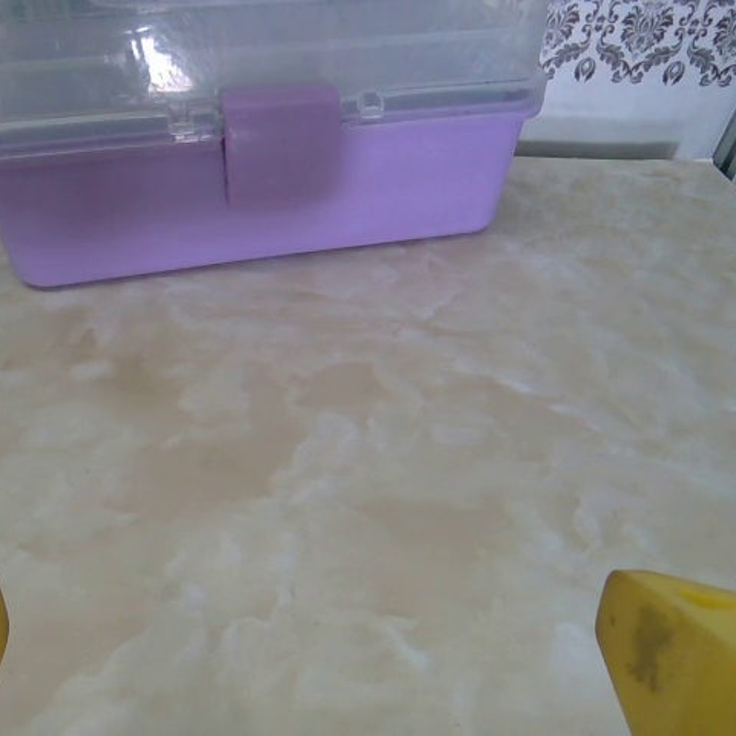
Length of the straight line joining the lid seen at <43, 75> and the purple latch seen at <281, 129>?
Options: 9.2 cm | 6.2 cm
9.2 cm

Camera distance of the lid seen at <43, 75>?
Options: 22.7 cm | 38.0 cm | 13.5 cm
22.7 cm

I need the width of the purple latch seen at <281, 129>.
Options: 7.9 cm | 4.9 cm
4.9 cm

